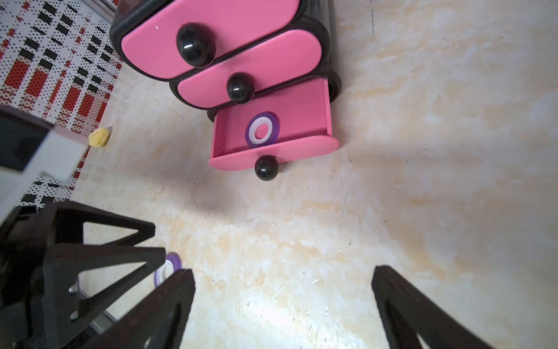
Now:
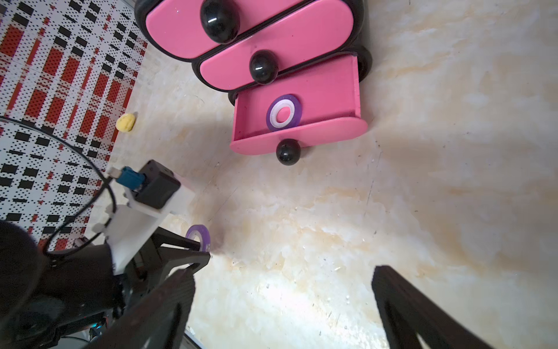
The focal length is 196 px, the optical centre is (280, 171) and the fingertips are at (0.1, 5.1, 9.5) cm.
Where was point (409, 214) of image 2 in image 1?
[380, 225]
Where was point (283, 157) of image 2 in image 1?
[262, 173]
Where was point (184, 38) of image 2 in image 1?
[160, 60]
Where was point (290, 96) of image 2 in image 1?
[268, 114]
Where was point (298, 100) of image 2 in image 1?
[275, 118]
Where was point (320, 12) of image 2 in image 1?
[291, 41]
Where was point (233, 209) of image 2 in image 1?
[213, 226]
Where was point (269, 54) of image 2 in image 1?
[245, 76]
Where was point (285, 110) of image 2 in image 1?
[263, 127]
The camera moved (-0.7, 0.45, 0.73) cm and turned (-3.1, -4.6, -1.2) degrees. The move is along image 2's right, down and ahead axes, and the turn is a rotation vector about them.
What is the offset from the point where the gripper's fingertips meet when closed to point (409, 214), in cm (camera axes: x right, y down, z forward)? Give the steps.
In image 1: (380, 225)
Lens distortion: small
Without the rotation = (380, 225) rotated by (3.1, 4.6, 1.2) degrees = (398, 218)
Disparity in x = 398 - 409 = -11 px
Pixels from centre = 398 - 280 = 118 px
Depth = (focal length · move right - pixels from centre · move ahead) / disparity = (196 · (-0.7) - 118 · 0.73) / (-11) = (-137.2 - 86.14) / (-11) = -223.34 / (-11) = 20.3 cm
Right of the camera ≈ 13.4 cm
Down from the camera ≈ 4.2 cm
From the fingertips = (right, down, depth) - fingertips = (13.4, 4.2, 20.3) - (0.1, 5.1, 9.5) = (13.3, -0.9, 10.8) cm
Would the fingertips close on that exact spot? no
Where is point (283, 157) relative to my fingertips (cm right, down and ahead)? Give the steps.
In image 1: (262, 173)
Lens distortion: small
Without the rotation = (262, 173) rotated by (3.1, 4.6, 1.2) degrees = (278, 162)
Disparity in x = 278 - 283 = -5 px, too small to triangulate
Depth by eye ≈ 23.8 cm
Right of the camera = (x - centre x) · depth / focal length = (283 - 280) · 23.8 / 196 = 0.4 cm
Down from the camera = (y - centre y) · depth / focal length = (157 - 171) · 23.8 / 196 = -1.7 cm
From the fingertips = (right, down, depth) - fingertips = (0.4, -1.7, 23.8) - (0.1, 5.1, 9.5) = (0.3, -6.8, 14.3) cm
Would the fingertips close on that exact spot? no
